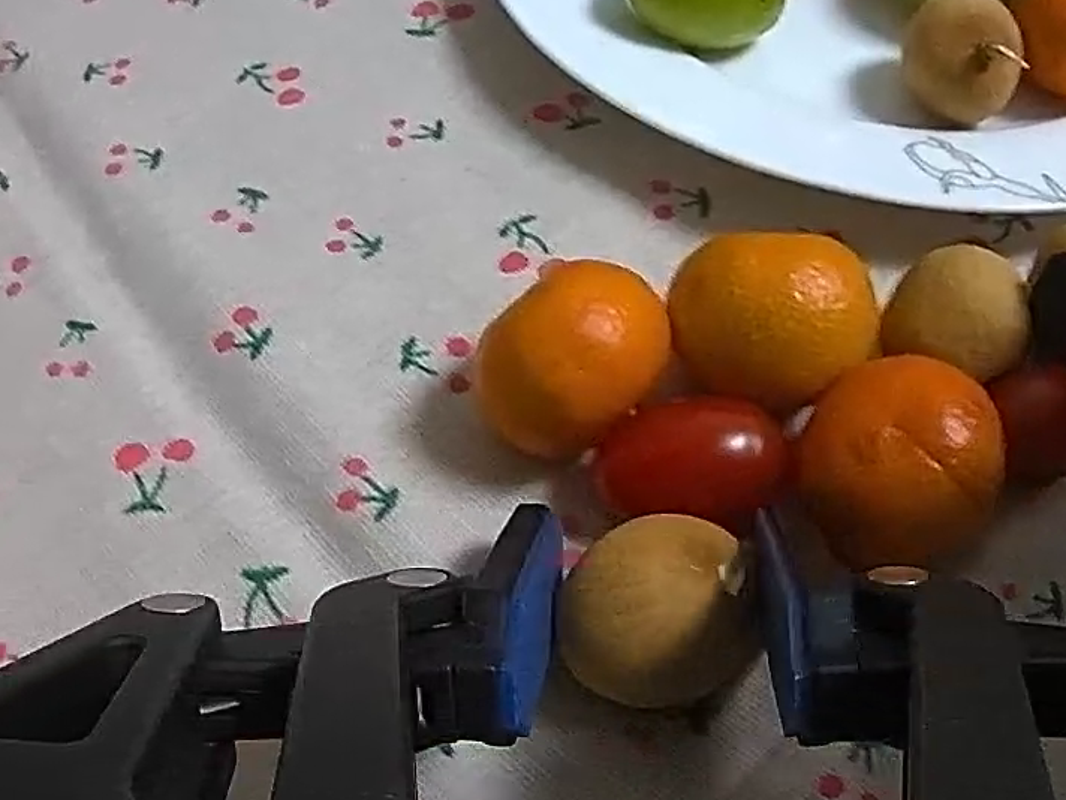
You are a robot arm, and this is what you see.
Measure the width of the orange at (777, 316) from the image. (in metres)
Looks like 0.034 m.

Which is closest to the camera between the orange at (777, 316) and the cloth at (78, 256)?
It looks like the orange is nearer.

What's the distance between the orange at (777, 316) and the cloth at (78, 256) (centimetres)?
The distance is about 13.8 cm.

